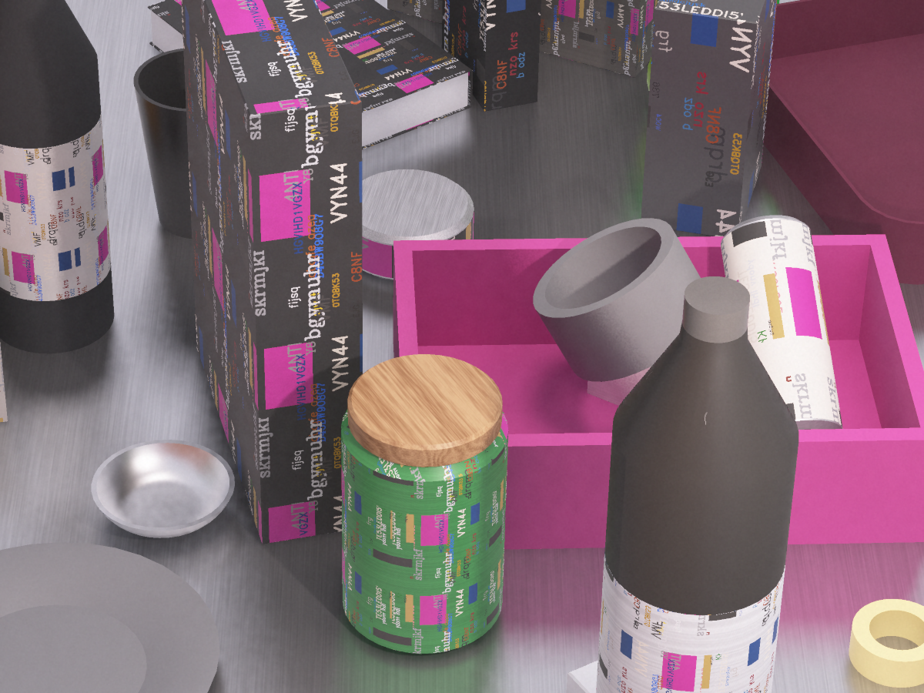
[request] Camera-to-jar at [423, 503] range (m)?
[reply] Close to 1.54 m.
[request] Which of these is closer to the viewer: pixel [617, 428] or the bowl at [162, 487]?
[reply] Pixel [617, 428], I think.
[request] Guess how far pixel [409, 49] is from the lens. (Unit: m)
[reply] That's 2.06 m.
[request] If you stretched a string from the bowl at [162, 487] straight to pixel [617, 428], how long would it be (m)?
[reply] approx 0.41 m
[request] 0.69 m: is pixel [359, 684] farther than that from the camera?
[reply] yes
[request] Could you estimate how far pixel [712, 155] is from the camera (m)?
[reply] Pixel [712, 155] sits about 1.90 m away.
